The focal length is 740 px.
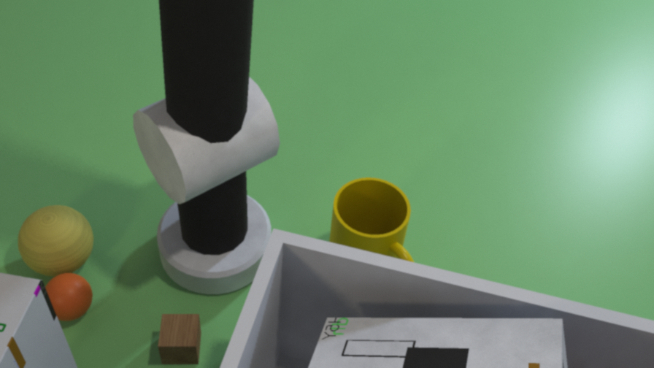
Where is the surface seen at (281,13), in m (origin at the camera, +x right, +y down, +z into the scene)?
(-0.062, -0.231, 1.003)

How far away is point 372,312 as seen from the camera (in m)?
0.579

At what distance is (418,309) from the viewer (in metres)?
0.559

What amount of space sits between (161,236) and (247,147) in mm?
161

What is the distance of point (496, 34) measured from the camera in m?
1.003

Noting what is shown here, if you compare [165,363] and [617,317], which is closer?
[617,317]

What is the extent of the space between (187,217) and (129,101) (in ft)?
0.885

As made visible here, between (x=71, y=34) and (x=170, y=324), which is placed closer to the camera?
(x=170, y=324)

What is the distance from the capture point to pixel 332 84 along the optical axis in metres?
0.915

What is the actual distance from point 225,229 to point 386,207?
152mm

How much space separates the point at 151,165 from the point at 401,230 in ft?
0.722

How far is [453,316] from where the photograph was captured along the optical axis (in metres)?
0.555

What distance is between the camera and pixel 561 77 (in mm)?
952

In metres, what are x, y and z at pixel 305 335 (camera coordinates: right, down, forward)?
(-0.018, 0.129, 0.630)

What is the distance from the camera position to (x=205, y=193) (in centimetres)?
62.7

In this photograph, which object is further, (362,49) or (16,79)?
(362,49)

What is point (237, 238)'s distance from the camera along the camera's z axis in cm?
69.2
